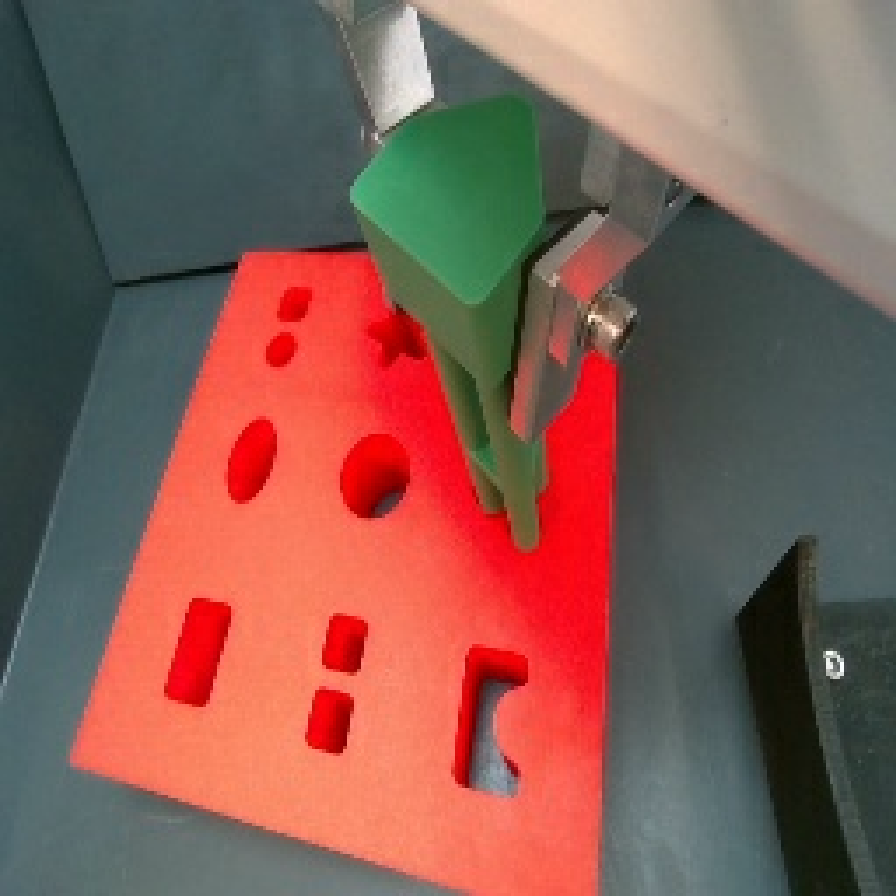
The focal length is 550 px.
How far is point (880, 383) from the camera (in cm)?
29.6
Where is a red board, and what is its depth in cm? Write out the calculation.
Position in the image: (295, 652)
Edge pixels: (162, 492), (608, 638)
Span in the image = √((608 - 162)² + (638 - 492)²) = 469 px
True span ≈ 22.8 cm
Distance from the camera = focal length · true span / span in the image = 550 · 22.8 / 469 = 26.7 cm
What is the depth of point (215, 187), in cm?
39.5
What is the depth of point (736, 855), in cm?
23.1
